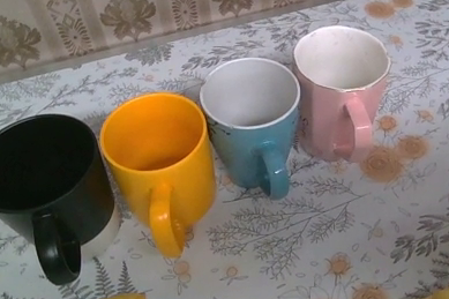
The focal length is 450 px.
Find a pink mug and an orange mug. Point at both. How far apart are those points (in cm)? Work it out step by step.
Pink mug: at (342, 64), depth ≈ 41.4 cm
Orange mug: at (155, 147), depth ≈ 38.9 cm
Offset in the image plane ≈ 18.2 cm
Depth offset = 41.4 − 38.9 = 2.5 cm
Total distance = √(offset in the image plane² + depth offset²) = √(18.2² + 2.5²) = 18.4 cm
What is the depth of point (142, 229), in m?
0.400
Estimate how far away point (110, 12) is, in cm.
55.3
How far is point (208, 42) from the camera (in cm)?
56.7
